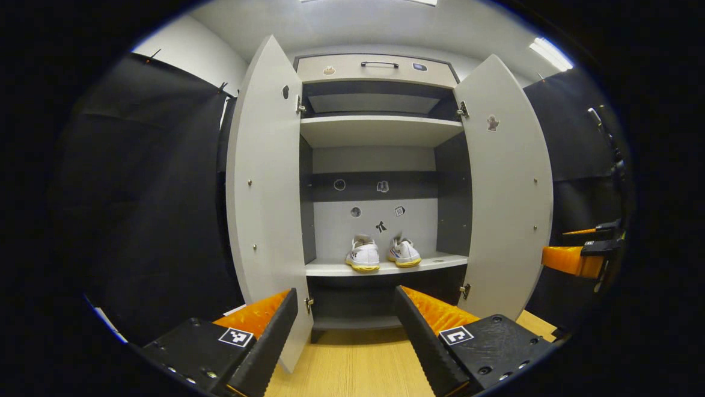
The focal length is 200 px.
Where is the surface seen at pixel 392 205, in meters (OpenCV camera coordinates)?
(0.149, 0.028, 0.700)

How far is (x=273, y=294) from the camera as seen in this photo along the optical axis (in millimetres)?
255

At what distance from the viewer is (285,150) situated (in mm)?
357

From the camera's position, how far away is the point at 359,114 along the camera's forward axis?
65.3cm

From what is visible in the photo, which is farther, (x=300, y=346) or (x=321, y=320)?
(x=321, y=320)

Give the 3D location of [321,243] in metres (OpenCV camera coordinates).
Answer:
(-0.116, 0.188, 0.687)

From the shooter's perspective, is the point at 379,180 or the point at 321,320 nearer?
the point at 321,320

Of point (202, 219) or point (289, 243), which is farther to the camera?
point (202, 219)

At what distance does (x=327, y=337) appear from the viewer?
50.3 cm

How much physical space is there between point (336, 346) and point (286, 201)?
1.832 ft

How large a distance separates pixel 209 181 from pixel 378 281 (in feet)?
3.09

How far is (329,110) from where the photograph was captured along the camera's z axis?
2.095 feet

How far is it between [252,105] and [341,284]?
717mm

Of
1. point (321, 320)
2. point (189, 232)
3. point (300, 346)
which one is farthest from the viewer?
point (189, 232)

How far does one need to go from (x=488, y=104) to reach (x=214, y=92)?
120.4 centimetres

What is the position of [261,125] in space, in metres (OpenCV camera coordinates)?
(-0.136, -0.127, 0.247)

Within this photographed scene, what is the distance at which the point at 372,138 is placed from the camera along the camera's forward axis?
603 millimetres

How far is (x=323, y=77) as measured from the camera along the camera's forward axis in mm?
439

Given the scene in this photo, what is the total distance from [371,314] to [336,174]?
558 mm

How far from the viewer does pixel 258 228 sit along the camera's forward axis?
242 millimetres

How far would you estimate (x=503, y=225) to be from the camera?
12.63 inches

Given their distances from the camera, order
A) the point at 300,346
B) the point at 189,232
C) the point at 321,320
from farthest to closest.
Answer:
the point at 189,232 → the point at 321,320 → the point at 300,346

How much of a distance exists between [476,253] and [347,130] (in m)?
0.52
